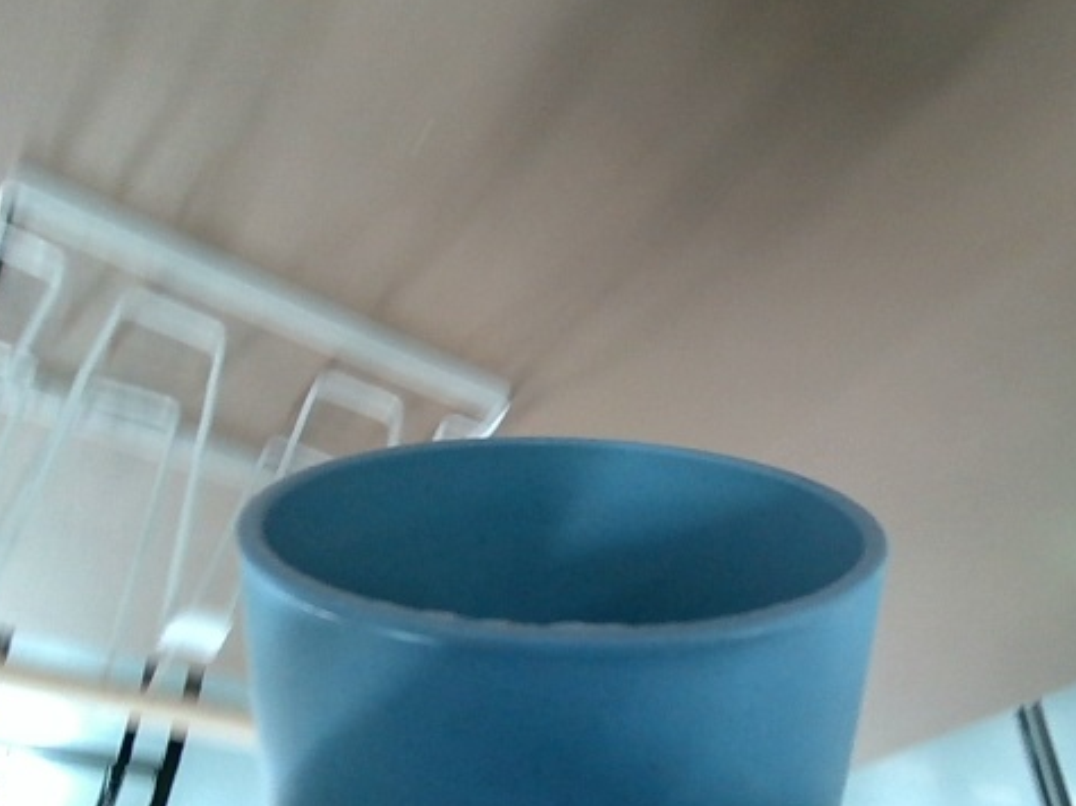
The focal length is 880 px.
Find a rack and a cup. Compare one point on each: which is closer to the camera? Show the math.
Rack: at (191, 392), depth ≈ 43.7 cm
Cup: at (558, 698), depth ≈ 7.7 cm
Depths: 7.7 < 43.7
Closer: cup
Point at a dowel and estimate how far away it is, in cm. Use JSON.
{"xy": [57, 682], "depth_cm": 31.5}
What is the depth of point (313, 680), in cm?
8.4
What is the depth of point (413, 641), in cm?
7.7
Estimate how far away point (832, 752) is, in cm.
9.9
